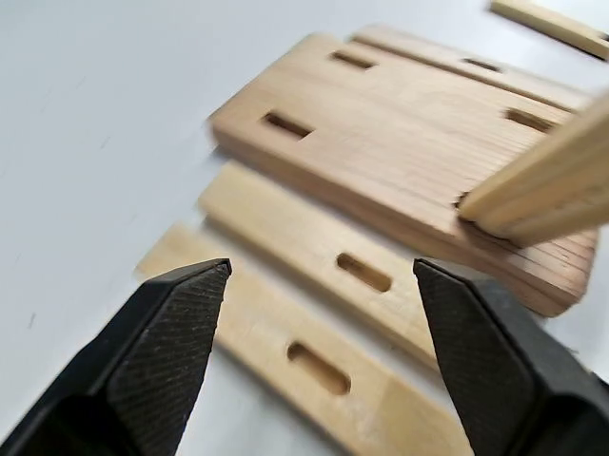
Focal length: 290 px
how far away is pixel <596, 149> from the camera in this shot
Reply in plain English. Looks like 0.090m.
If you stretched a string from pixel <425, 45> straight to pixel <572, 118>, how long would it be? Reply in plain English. Looks like 0.189m.
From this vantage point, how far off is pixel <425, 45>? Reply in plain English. It's about 0.241m away.
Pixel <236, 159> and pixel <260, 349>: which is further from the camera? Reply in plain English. Pixel <236, 159> is the more distant one.
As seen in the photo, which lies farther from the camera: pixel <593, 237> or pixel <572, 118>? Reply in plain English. Pixel <593, 237> is farther.
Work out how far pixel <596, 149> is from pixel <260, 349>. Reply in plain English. I'd say 0.145m.
